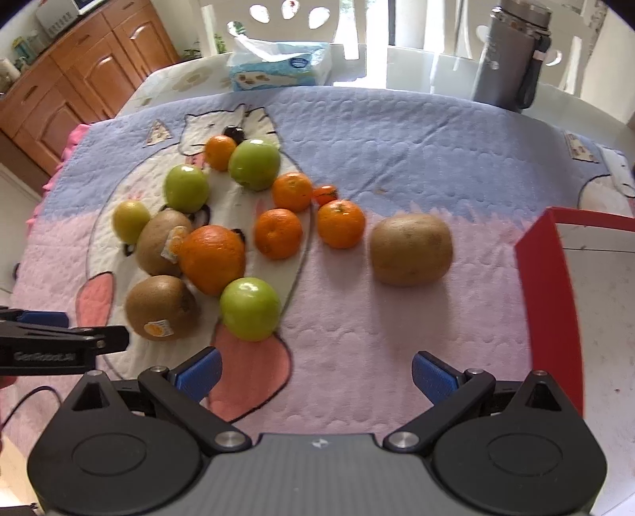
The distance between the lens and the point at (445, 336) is 8.2 in.
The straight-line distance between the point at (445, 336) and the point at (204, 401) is 7.7 in.
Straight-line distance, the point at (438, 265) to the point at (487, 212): 3.9 in.
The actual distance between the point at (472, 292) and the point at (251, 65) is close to 15.2 in.
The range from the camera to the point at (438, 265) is 7.7 in.
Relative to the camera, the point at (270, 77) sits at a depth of 13.1 in.
